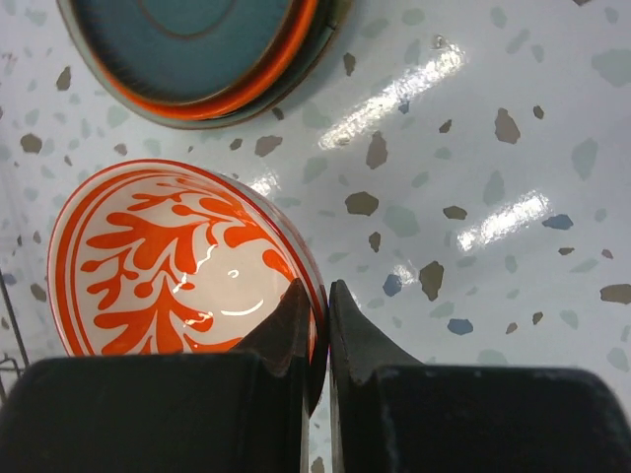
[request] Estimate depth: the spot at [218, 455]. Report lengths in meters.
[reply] Depth: 0.031 meters.
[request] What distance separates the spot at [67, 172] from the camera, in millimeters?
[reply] Depth: 301 millimeters.
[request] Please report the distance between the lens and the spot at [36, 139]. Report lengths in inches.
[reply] That's 11.9 inches.
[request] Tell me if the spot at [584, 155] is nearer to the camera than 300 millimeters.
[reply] Yes.
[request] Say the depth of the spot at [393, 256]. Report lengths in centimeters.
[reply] It's 25.3 centimeters away.
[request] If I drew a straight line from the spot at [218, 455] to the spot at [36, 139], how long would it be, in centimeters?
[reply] That's roughly 36.0 centimeters.
